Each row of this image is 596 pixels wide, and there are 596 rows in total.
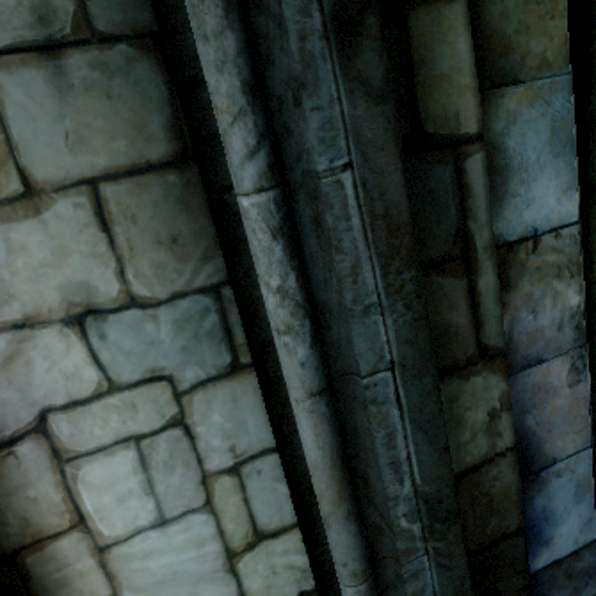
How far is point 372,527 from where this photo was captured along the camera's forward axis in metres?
1.41

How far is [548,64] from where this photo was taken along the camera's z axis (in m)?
1.13

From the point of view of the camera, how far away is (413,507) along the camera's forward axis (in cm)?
135

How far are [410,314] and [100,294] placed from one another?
587 mm

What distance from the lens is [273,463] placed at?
135 cm

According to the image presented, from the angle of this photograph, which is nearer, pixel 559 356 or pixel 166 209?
pixel 166 209

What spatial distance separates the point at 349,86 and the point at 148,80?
0.35m

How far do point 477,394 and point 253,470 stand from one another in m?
0.54

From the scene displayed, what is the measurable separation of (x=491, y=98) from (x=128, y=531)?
1192mm

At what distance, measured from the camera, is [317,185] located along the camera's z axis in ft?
3.54

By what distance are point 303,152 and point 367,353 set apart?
0.43 m

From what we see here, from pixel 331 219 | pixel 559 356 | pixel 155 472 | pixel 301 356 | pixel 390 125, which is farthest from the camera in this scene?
pixel 559 356

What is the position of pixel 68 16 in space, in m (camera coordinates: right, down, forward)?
(-0.37, -0.46, 0.98)

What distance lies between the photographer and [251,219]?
1.08 meters

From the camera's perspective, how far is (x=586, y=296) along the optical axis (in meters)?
1.65

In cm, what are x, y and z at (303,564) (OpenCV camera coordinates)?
(3, 66, 146)

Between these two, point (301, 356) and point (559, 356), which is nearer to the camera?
point (301, 356)

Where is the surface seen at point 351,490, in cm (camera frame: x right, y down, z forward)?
(13, 44, 132)

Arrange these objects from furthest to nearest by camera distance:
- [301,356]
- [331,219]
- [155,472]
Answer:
[155,472], [301,356], [331,219]

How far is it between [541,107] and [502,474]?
0.90m

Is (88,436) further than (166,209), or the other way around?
(88,436)

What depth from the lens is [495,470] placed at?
1384mm

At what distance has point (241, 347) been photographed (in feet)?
4.10
